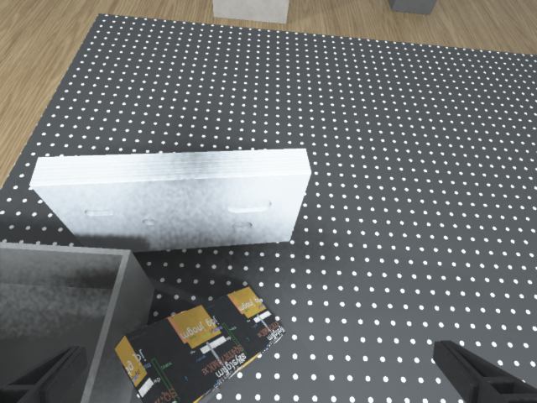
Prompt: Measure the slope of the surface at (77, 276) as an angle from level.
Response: Approximately 90°

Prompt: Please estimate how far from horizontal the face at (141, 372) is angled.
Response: Approximately 44°

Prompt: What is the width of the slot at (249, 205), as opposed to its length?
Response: Approximately 16 millimeters

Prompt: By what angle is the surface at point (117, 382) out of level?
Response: Approximately 90°

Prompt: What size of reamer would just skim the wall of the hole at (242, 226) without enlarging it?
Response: Approximately 15 millimeters

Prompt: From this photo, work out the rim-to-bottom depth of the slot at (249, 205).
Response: Approximately 3 millimeters

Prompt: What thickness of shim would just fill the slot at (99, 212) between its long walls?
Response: Approximately 8 millimeters

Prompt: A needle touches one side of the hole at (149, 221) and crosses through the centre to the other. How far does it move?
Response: Approximately 9 millimeters

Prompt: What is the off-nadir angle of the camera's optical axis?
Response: Approximately 33°

